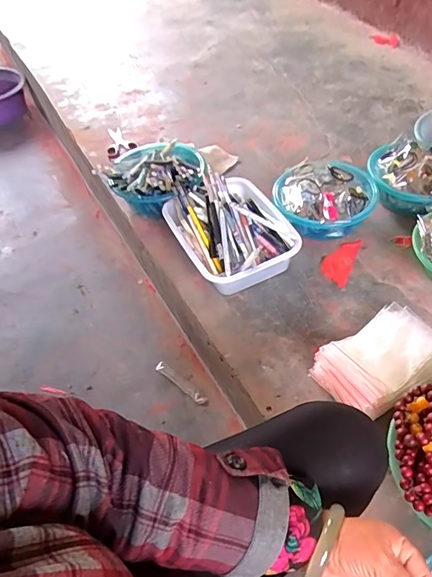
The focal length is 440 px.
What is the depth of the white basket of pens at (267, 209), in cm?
91.8
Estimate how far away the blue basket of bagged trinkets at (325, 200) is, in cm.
97.2
